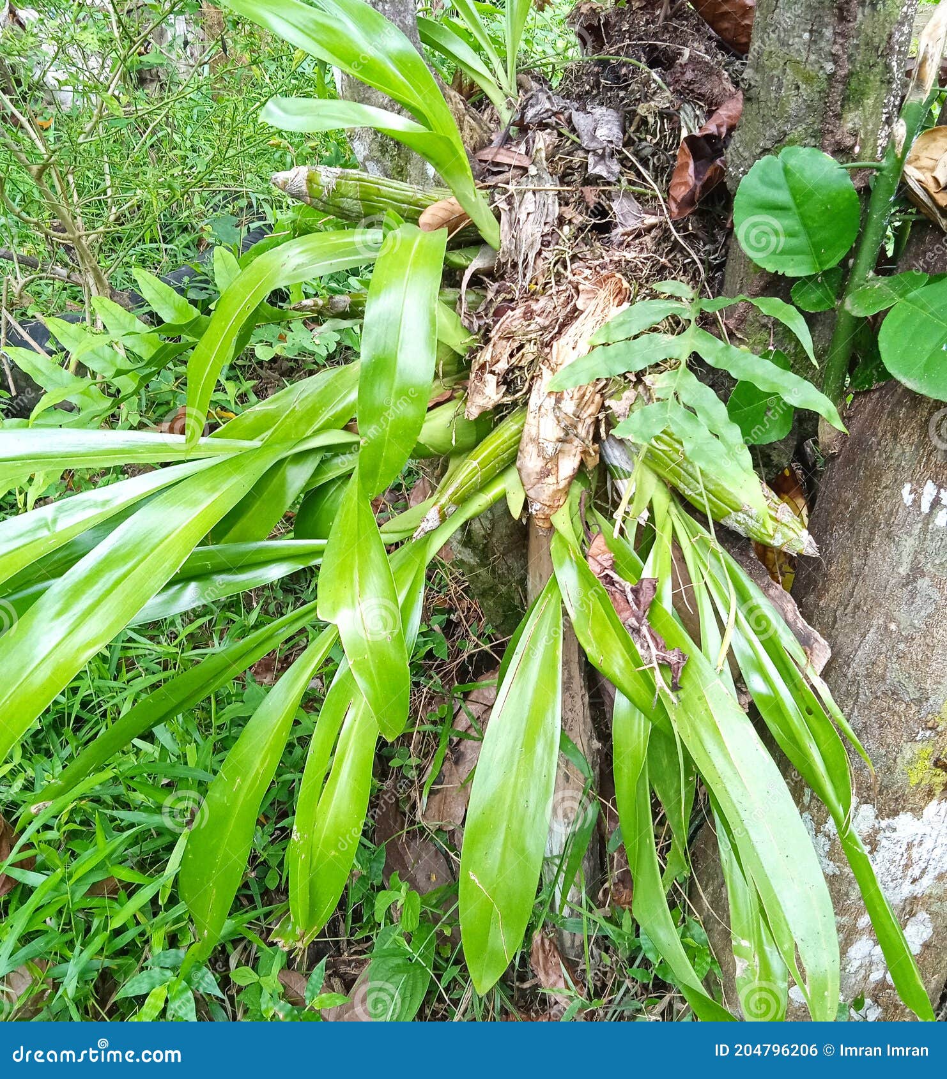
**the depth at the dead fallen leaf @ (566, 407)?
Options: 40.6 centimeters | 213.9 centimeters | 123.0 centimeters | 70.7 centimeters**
70.7 centimeters

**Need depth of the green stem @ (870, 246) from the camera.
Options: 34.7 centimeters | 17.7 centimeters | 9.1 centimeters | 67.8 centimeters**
67.8 centimeters

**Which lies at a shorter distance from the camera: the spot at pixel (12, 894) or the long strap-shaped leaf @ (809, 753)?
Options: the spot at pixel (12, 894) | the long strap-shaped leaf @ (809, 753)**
the long strap-shaped leaf @ (809, 753)

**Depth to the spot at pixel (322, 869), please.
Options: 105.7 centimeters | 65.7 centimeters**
65.7 centimeters

